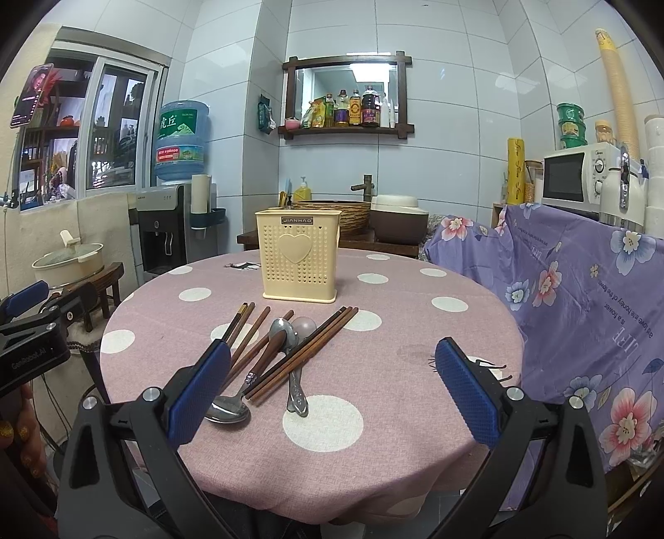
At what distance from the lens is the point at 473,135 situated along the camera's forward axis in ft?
3.75

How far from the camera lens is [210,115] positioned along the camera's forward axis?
1.03m

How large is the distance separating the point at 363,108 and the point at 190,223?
1032 millimetres

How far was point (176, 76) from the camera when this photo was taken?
37.49 inches

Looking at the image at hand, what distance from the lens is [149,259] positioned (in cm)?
101.7

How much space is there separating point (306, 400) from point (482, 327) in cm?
29.5

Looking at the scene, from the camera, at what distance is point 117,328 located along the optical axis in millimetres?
292

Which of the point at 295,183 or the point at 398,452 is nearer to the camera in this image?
the point at 398,452

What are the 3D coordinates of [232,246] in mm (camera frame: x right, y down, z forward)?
(-497, -103, 1199)

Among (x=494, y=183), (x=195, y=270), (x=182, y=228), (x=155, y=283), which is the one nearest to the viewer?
(x=155, y=283)

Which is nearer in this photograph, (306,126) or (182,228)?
(182,228)

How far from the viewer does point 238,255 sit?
2.441 ft

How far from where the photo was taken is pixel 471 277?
84.7 centimetres

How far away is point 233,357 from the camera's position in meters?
0.28

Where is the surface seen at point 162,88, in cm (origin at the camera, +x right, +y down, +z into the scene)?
(-93.2, -98.3, 89.9)

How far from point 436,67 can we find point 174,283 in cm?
165.0

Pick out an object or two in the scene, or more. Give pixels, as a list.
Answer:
- microwave [581, 176]
- purple flowered cloth [581, 290]

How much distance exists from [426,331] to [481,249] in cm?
67.6
